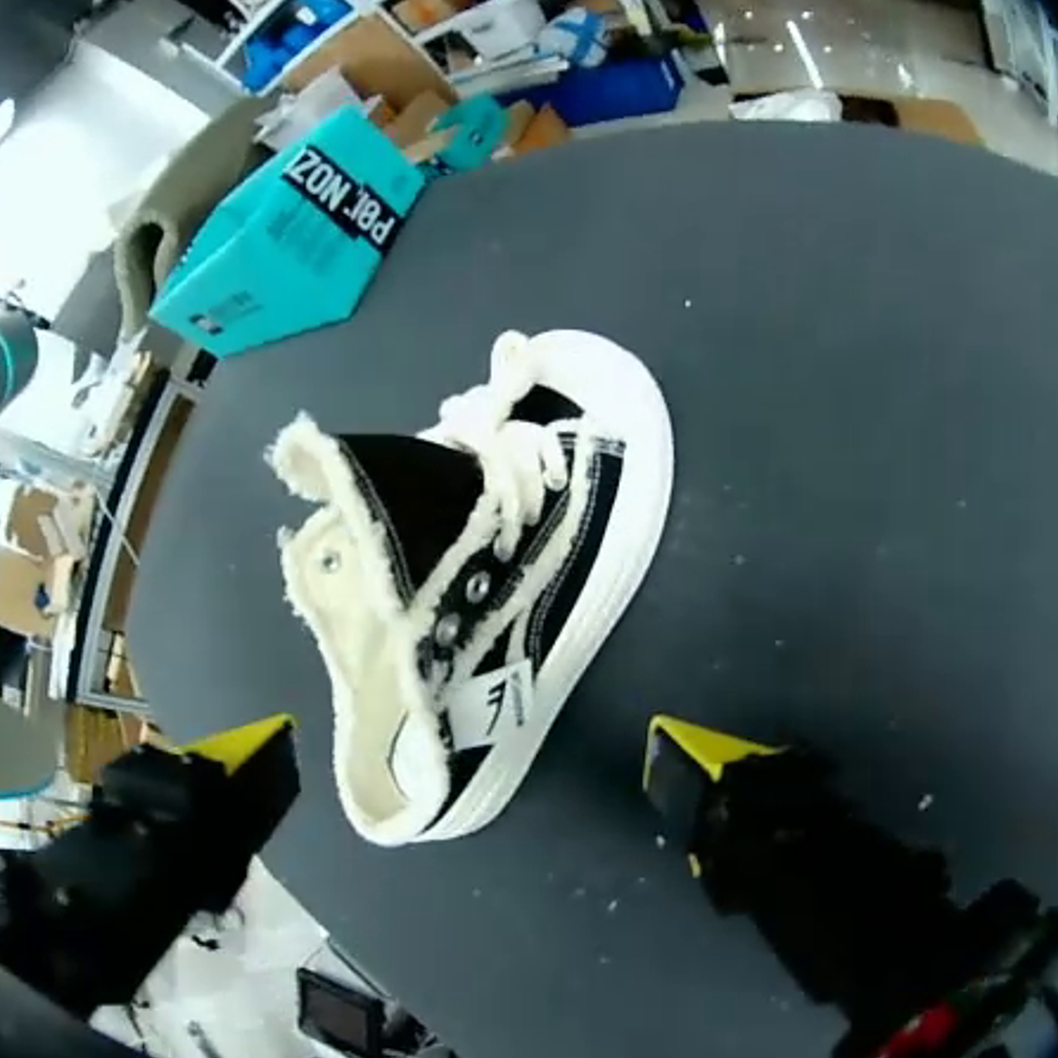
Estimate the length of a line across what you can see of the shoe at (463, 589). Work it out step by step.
Actual span ≈ 15.6 cm
Edge pixels: (311, 630), (657, 539)
Span in the image = √((657 − 311)² + (630 − 539)²) = 358 px
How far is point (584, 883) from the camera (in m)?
0.18
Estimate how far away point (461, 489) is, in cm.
16.7
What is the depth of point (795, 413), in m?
0.19
